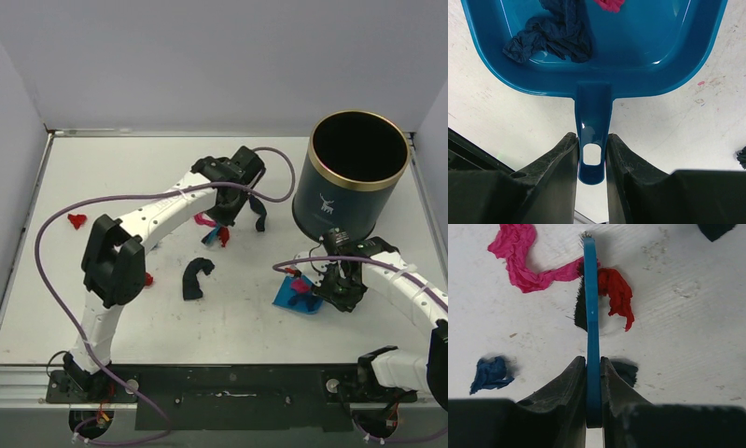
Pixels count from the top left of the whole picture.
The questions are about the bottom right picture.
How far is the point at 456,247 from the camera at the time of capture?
0.240 meters

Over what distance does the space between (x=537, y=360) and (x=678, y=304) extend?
0.606 ft

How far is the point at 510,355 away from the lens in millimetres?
299

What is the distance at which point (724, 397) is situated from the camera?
0.840 feet

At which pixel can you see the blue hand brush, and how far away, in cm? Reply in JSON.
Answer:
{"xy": [591, 302], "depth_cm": 14.5}

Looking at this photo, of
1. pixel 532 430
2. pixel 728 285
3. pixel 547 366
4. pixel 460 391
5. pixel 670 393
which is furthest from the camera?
pixel 460 391

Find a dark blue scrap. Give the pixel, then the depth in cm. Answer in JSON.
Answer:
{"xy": [490, 373], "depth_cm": 28.6}

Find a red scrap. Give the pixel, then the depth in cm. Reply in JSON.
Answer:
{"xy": [616, 294], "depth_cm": 21.5}

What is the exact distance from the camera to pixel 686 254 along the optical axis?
19.5 centimetres

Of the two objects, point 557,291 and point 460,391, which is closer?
point 557,291

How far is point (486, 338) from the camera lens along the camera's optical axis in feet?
0.961

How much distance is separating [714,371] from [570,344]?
6.56 inches

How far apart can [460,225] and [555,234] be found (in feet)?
0.339

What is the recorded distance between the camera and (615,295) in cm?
21.6

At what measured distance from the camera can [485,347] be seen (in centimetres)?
30.1

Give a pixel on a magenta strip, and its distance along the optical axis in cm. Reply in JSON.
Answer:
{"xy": [521, 253], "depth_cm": 22.4}

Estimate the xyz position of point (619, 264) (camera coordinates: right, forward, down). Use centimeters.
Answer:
(2.2, 21.1, -6.9)

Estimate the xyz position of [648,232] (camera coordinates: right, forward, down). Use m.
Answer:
(0.046, 0.193, -0.090)

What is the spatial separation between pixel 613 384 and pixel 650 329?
153mm

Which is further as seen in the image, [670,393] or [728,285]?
[670,393]

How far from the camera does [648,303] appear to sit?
22.3 cm
